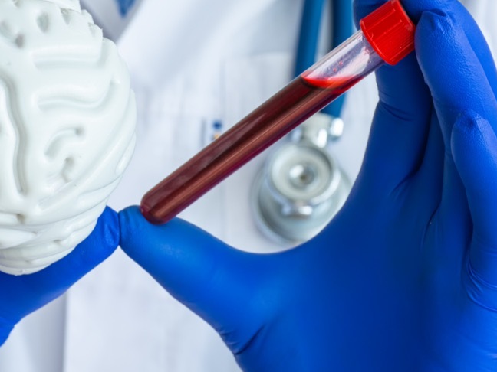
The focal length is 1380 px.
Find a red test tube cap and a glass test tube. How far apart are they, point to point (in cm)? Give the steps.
Red test tube cap: pixel (390, 31), depth ≈ 45.5 cm
Glass test tube: pixel (284, 109), depth ≈ 46.0 cm
Offset in the image plane ≈ 4.3 cm
Depth offset = 46.0 - 45.5 = 0.5 cm
Total distance = √(offset in the image plane² + depth offset²) = √(4.3² + 0.5²) = 4.3 cm
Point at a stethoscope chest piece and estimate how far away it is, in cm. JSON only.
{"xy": [301, 184], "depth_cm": 56.1}
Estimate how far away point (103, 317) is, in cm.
60.0
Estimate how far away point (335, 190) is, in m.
0.56
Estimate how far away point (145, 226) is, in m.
0.48
